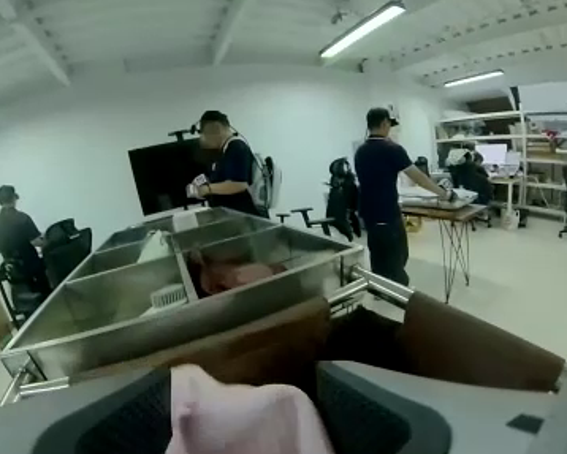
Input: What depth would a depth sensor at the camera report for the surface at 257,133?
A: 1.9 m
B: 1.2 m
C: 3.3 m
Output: C
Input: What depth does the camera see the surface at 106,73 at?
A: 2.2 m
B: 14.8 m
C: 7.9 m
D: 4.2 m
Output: A
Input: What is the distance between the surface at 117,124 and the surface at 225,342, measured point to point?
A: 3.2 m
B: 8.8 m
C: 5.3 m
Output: A
